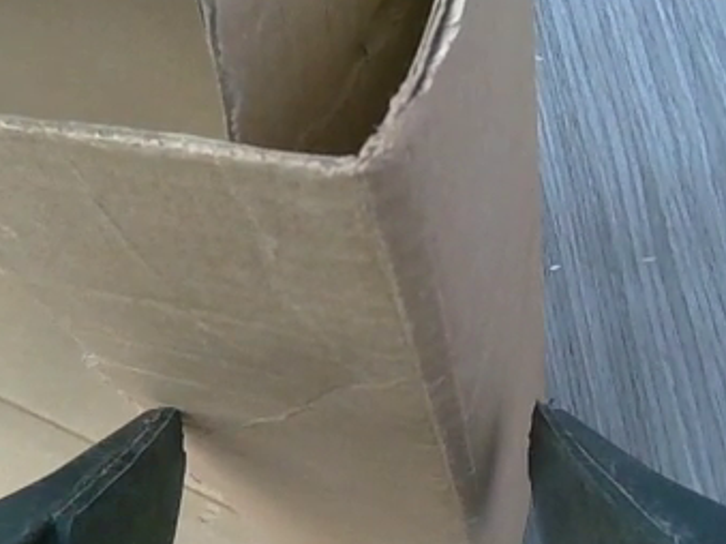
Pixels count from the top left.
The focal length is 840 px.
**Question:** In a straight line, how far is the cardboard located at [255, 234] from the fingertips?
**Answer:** 3 in

